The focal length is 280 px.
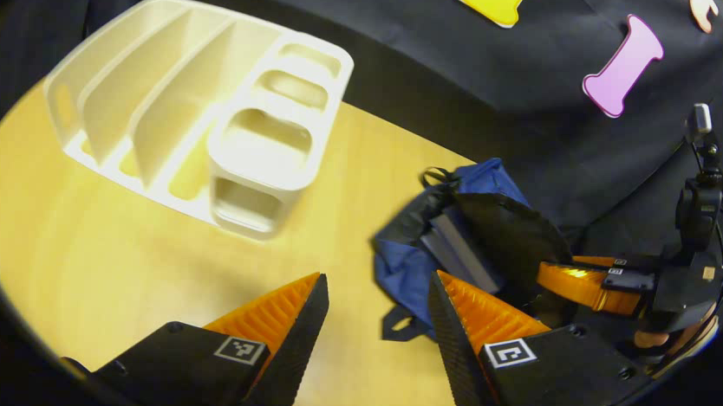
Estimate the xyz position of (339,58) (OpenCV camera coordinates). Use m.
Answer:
(-0.031, -0.195, 0.287)

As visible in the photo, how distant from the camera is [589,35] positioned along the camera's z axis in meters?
0.313

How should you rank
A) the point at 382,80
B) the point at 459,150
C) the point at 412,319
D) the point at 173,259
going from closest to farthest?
the point at 173,259 < the point at 412,319 < the point at 382,80 < the point at 459,150

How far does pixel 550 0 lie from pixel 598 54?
0.649ft

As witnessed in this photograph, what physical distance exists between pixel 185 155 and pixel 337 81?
0.248 m

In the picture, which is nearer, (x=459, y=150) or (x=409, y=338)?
(x=409, y=338)

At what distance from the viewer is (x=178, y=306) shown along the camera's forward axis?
250 millimetres

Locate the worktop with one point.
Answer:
(121,266)

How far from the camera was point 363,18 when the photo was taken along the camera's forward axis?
36.8 centimetres

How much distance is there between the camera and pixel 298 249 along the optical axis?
0.353 meters

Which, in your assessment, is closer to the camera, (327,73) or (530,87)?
(327,73)

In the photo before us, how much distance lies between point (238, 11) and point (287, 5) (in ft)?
0.325

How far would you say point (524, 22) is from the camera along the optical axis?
0.339 m

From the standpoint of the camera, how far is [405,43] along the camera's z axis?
1.337 ft

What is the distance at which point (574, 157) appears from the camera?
2.021 feet

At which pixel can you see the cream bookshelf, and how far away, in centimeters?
[207,110], 37.6 centimeters

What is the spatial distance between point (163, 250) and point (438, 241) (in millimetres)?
363

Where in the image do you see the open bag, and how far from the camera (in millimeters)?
[411, 266], 359 millimeters

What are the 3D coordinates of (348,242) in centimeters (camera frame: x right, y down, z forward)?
(-1.8, 6.5, 38.6)

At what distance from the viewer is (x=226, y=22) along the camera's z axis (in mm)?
258
